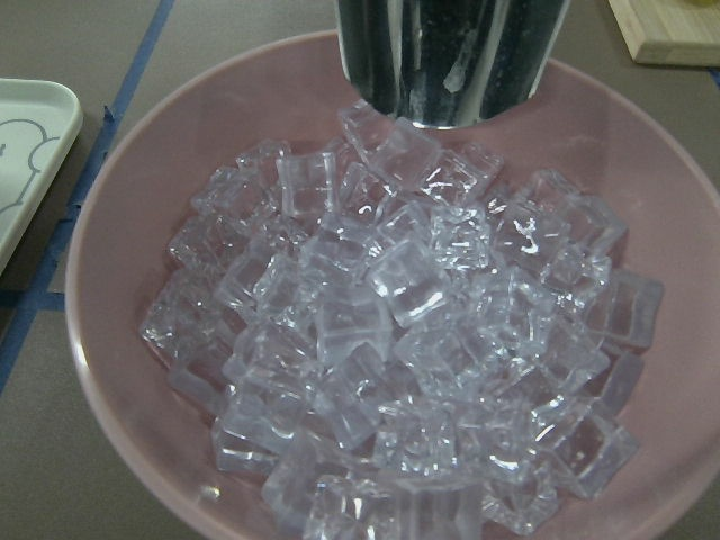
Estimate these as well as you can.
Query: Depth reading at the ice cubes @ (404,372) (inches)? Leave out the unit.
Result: 7.1
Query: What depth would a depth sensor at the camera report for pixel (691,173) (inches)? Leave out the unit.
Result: 7.0
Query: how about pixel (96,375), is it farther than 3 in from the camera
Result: yep
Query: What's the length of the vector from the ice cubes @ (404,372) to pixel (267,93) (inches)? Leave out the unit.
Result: 4.9
